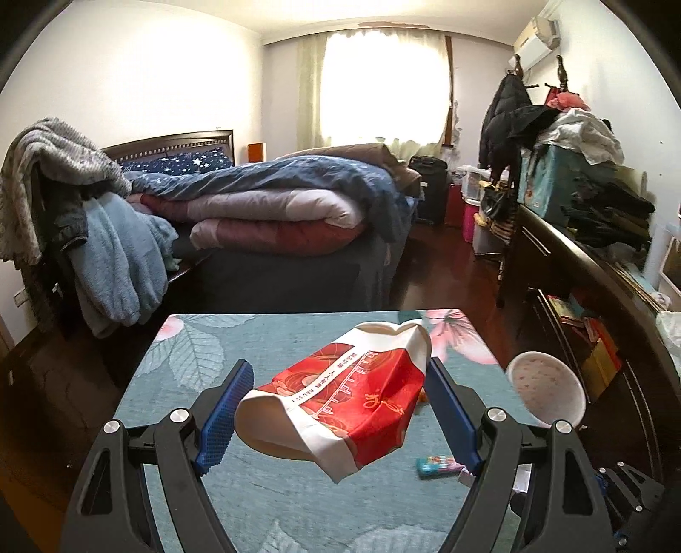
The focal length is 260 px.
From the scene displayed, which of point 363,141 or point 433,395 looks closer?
point 433,395

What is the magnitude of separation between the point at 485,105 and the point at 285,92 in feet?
8.017

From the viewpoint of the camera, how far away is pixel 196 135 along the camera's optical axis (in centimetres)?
197.9

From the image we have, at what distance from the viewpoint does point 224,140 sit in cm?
234.0

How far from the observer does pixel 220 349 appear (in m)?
0.368

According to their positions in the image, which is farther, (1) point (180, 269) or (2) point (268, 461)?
(1) point (180, 269)

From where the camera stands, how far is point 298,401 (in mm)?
78

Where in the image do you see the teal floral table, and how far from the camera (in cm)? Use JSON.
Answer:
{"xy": [273, 336], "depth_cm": 40.0}

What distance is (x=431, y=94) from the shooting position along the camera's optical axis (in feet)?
6.994

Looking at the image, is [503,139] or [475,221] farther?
[475,221]

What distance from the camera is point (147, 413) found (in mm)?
250

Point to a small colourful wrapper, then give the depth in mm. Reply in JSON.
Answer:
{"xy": [439, 464], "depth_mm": 211}

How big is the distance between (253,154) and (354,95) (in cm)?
140.5

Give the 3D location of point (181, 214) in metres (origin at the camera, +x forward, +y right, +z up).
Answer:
(0.755, -0.535, 0.271)

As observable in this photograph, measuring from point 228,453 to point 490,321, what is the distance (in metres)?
1.420

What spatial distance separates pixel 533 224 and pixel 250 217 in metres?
1.176

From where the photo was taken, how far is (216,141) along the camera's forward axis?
2233mm

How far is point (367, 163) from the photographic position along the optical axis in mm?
671

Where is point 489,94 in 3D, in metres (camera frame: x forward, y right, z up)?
(1.880, 1.701, 2.209)
